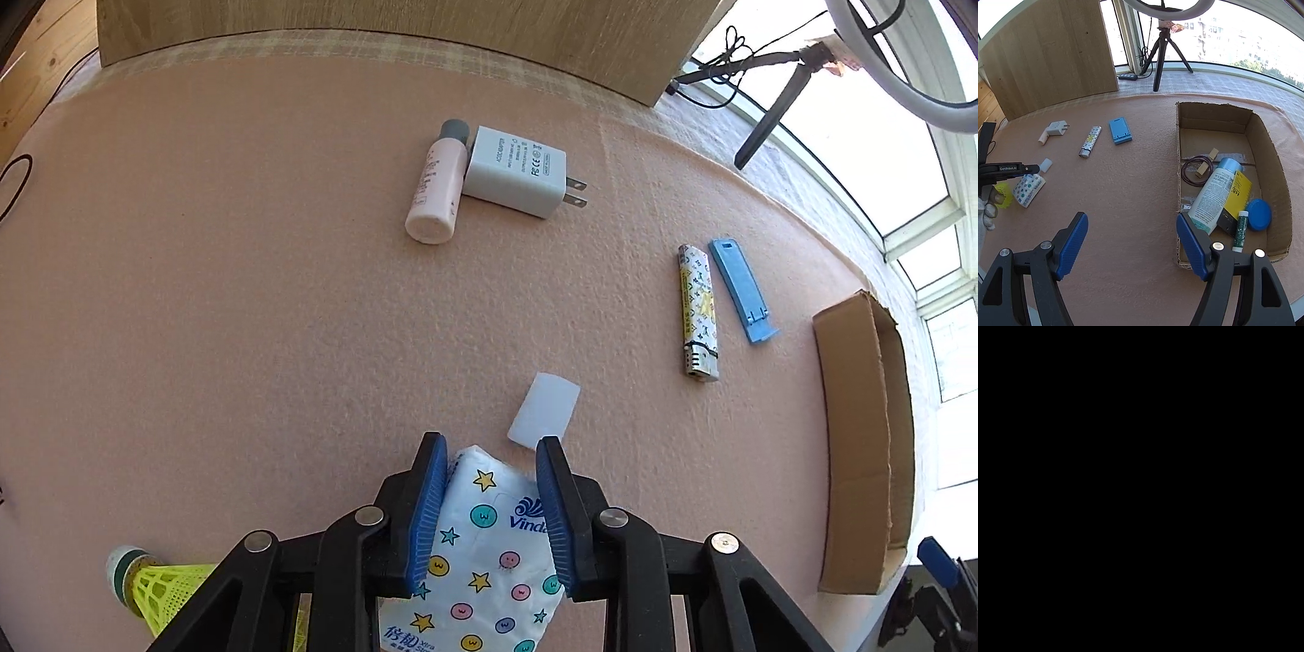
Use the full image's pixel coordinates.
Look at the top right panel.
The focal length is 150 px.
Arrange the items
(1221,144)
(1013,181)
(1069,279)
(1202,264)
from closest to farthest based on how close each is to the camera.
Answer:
1. (1202,264)
2. (1069,279)
3. (1221,144)
4. (1013,181)

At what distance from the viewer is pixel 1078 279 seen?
0.172 meters

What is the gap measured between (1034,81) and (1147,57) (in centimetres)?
39.1

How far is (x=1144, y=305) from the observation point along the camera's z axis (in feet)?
0.477

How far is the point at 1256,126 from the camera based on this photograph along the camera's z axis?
233 millimetres

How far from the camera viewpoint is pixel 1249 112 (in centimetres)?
23.6

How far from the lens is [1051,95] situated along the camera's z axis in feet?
1.429

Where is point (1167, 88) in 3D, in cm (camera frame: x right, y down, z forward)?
(7.8, -21.8, 41.0)

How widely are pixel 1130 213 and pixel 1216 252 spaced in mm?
175

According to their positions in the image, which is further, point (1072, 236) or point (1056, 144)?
point (1056, 144)

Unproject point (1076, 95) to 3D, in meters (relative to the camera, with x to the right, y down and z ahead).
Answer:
(-0.206, -0.225, 0.443)

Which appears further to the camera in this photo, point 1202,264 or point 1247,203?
point 1247,203

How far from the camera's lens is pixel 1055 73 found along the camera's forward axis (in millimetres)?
378

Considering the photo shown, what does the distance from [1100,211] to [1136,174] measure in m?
0.087

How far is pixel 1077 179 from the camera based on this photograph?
0.273 m

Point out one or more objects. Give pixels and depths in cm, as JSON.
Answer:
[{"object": "box", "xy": [1234, 175], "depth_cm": 20.1}]

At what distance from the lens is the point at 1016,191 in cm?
24.4

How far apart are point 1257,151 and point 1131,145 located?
0.248 metres
